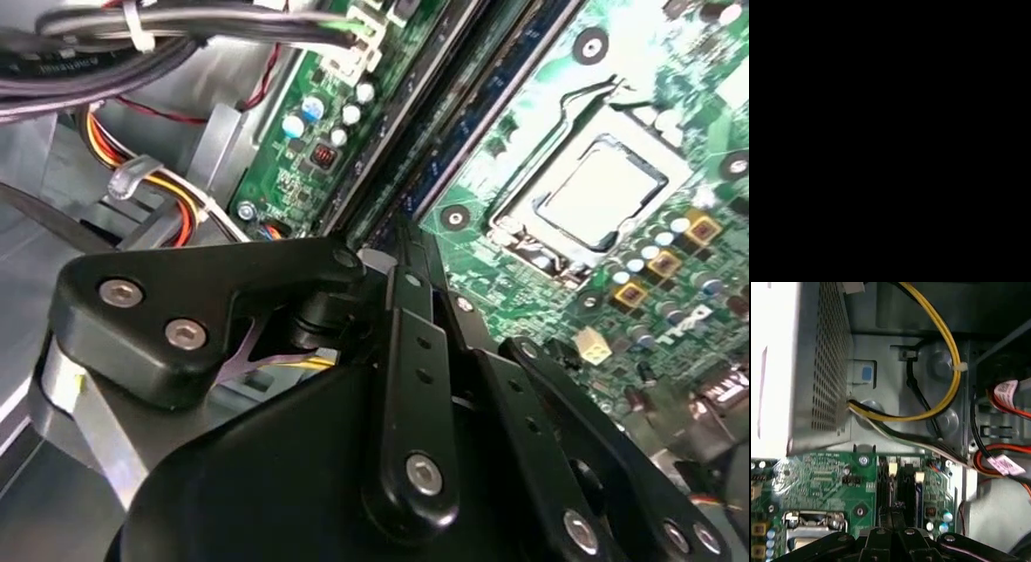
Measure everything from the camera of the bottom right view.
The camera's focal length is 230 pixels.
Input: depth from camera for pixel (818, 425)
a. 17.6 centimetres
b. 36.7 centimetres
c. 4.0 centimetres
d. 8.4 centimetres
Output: d. 8.4 centimetres
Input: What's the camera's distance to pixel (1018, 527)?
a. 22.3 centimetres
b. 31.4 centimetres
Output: a. 22.3 centimetres
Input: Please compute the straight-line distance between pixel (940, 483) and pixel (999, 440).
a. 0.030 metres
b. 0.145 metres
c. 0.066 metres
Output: c. 0.066 metres
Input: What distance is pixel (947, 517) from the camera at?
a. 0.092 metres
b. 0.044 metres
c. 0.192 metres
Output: c. 0.192 metres
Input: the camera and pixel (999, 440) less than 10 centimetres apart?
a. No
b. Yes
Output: a. No
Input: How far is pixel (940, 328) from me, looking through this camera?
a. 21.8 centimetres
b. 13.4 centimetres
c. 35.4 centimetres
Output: b. 13.4 centimetres
